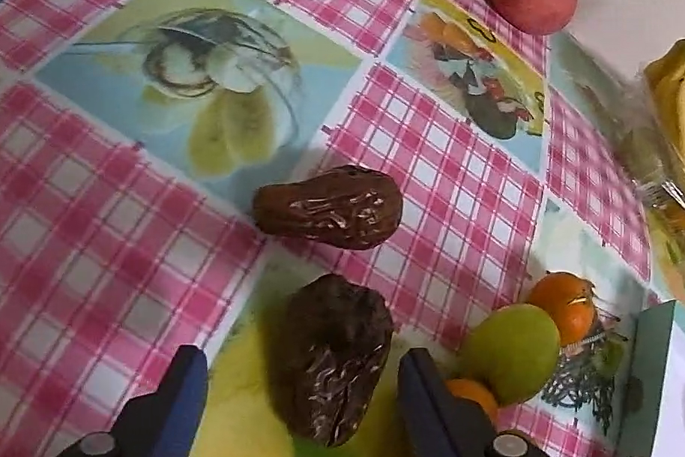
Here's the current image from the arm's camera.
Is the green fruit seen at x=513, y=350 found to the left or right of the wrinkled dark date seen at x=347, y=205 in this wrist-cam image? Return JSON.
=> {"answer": "right"}
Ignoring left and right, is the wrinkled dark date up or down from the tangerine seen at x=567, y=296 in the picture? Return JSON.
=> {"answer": "up"}
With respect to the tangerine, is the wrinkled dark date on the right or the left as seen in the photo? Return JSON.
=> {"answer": "left"}
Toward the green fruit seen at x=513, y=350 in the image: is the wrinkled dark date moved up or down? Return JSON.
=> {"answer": "down"}
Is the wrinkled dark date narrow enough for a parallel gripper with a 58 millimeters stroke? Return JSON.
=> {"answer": true}
